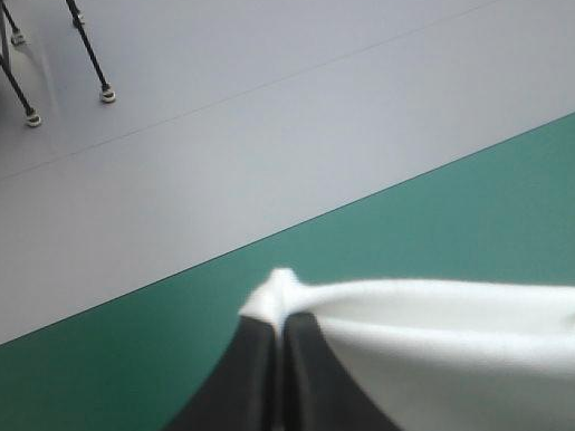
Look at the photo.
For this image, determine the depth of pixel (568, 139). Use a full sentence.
Relative to the camera, pixel (568, 139) sits at a depth of 0.813 metres.
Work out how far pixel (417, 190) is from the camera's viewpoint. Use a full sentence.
The distance from the camera to pixel (417, 190) is 0.787 metres.
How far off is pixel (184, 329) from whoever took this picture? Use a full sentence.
Pixel (184, 329) is at a depth of 0.679 metres.
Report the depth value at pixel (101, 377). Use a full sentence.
The camera depth at pixel (101, 377) is 0.649 metres.
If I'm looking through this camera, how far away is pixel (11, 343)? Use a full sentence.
Looking through the camera, pixel (11, 343) is about 0.703 metres away.
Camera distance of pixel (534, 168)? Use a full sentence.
From the viewpoint of this photo, pixel (534, 168) is 0.782 metres away.
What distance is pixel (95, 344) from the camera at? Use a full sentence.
The z-distance from the camera to pixel (95, 344) is 0.683 metres.
